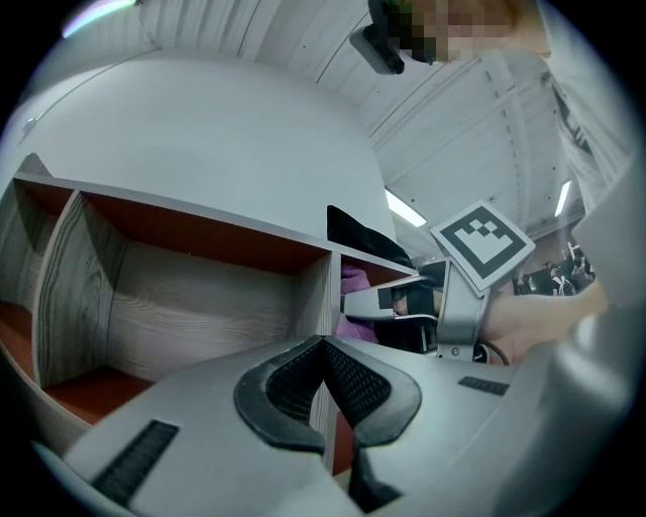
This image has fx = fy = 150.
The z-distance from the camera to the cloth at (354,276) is 19.5 cm.
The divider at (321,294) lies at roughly 17.0 cm from the camera.
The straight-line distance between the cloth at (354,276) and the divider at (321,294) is 5.3 cm.
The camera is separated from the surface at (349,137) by 64.1 cm.
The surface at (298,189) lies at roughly 35.8 cm from the camera.
